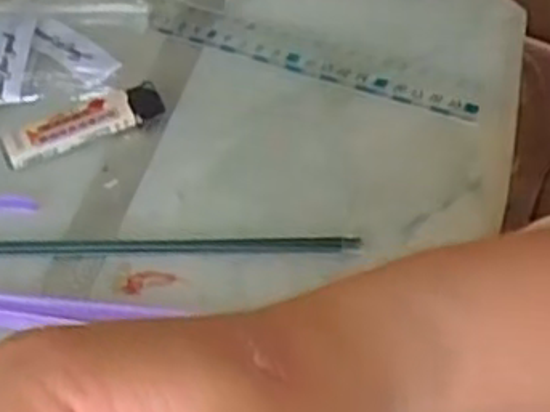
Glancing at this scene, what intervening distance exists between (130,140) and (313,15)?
128 millimetres

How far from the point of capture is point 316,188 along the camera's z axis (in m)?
0.424

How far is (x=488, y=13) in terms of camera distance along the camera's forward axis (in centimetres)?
51.2

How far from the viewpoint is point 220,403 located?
0.174 m

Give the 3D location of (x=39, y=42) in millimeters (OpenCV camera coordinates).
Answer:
(-124, -86, 503)

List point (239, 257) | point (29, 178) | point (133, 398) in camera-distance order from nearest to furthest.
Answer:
1. point (133, 398)
2. point (239, 257)
3. point (29, 178)

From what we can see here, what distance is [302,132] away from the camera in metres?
0.455

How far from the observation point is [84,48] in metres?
0.488

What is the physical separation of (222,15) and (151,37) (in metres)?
0.040

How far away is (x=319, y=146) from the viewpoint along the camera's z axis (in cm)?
44.7

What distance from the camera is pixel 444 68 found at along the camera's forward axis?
0.474 metres

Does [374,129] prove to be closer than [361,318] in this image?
No

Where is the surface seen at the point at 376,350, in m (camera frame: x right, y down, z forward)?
(0.021, 0.030, 0.201)

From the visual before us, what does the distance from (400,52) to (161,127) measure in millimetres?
126

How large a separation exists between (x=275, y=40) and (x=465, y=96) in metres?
0.107

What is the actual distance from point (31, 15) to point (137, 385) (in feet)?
1.260

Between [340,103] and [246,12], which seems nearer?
[340,103]

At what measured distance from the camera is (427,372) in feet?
0.695

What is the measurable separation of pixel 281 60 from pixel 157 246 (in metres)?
0.135

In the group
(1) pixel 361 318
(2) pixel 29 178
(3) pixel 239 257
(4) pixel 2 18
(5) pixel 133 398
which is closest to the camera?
(5) pixel 133 398

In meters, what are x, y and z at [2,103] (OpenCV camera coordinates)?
(-0.135, -0.051, 0.475)

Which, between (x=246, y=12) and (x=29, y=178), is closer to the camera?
(x=29, y=178)

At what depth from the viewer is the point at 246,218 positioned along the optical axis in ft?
1.355
